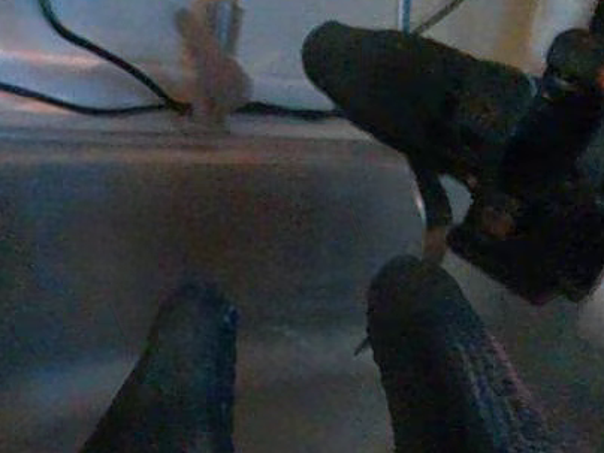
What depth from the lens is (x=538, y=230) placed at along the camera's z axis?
0.141 m

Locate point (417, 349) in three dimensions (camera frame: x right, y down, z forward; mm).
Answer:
(15, 16, 80)

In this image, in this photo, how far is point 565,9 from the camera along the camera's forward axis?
0.535 m

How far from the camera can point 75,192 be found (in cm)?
34.5

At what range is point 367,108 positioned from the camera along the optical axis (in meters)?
0.173

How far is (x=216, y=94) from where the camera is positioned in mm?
402

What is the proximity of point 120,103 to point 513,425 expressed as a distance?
40.0 centimetres

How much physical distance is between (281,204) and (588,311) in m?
0.322

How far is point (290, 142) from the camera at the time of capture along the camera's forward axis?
0.455 m

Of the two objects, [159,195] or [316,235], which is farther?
[316,235]

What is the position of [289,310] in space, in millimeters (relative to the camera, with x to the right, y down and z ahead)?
(-11, 66, 466)

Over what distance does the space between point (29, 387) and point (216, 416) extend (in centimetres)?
32.4

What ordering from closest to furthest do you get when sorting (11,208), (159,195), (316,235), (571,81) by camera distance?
(571,81) < (11,208) < (159,195) < (316,235)

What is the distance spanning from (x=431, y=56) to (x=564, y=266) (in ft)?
0.204

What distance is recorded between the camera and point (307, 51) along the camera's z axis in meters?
0.186

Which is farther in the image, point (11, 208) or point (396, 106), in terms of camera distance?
point (11, 208)

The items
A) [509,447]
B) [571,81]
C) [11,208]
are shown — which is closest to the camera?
[509,447]

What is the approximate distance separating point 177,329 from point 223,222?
334 mm

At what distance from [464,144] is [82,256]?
0.270 m

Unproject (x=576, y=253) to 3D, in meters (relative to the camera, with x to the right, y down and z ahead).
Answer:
(0.059, 0.006, 0.135)

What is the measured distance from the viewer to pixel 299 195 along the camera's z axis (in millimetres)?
442

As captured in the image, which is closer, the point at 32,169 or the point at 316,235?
the point at 32,169

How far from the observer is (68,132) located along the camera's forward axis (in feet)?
1.181
